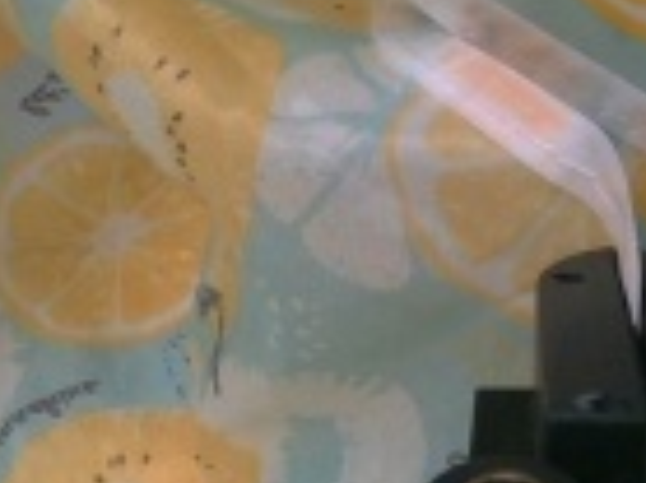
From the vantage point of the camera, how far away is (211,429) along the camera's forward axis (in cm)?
17.6

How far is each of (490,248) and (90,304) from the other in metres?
0.096

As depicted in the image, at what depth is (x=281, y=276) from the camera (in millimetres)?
143

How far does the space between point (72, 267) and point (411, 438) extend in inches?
3.09

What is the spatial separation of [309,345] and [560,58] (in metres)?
0.056

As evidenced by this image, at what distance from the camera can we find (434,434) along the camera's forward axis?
155 millimetres

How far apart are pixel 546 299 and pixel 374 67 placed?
5.0 cm

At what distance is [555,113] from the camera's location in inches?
4.38

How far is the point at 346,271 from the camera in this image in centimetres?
13.8

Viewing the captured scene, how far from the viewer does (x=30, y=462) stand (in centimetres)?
19.1

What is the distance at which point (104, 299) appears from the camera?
0.200m

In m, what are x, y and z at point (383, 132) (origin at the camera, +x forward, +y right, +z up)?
(0.127, 0.008, 0.014)

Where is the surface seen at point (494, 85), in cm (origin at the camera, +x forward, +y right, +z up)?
(11.7, 2.0, 1.8)

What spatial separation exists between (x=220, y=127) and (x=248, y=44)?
0.043 ft

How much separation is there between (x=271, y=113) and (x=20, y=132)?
0.076 metres

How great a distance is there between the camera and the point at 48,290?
7.92 inches

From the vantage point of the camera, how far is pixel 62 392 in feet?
0.644

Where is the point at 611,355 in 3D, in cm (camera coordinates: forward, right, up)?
(8.1, 2.4, -0.9)
